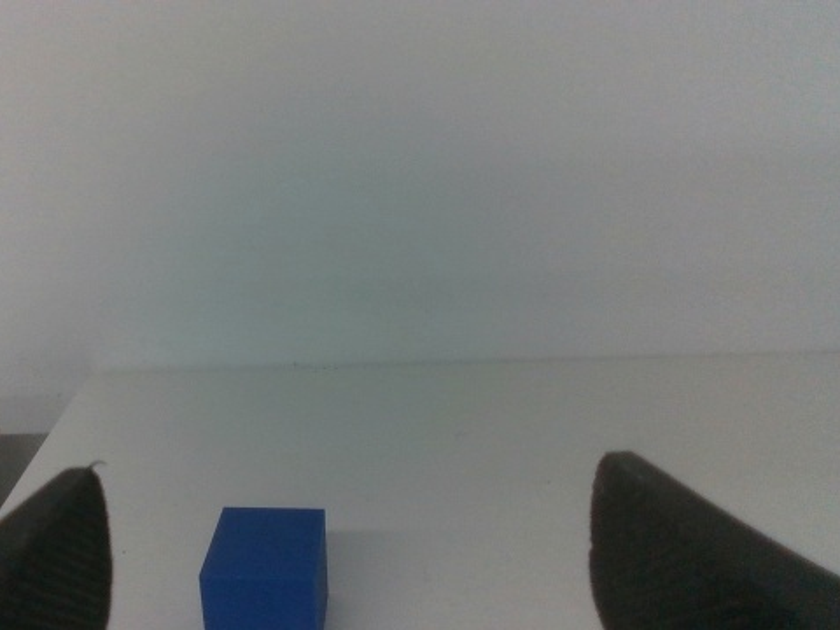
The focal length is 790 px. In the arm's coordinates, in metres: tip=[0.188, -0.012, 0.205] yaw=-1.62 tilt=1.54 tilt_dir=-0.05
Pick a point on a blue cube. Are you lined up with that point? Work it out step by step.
Blue cube: pixel (263, 576)
Going straight down, the gripper lands: below the image
Offset right in the image ≈ -0.027 m
Offset up in the image ≈ 0.166 m
Image right, in the arm's axes = (cos(yaw), sin(yaw)) = (cos(-1.62), sin(-1.62)) = (-0.049, -0.999)
Image up, in the arm's axes = (-sin(yaw), cos(yaw)) = (0.999, -0.049)
Move = offset right × image right + offset up × image up = -0.027 × (-0.049, -0.999) + 0.166 × (0.999, -0.049) = (0.167, 0.019) m
Goal = tip + move = (0.188, -0.012) + (0.167, 0.019) = (0.355, 0.007) m
Distance to move = √(0.167² + 0.019²) = 0.168 m
Lined up (within 0.02 m)? 0.168 ≥ 0.02, so no
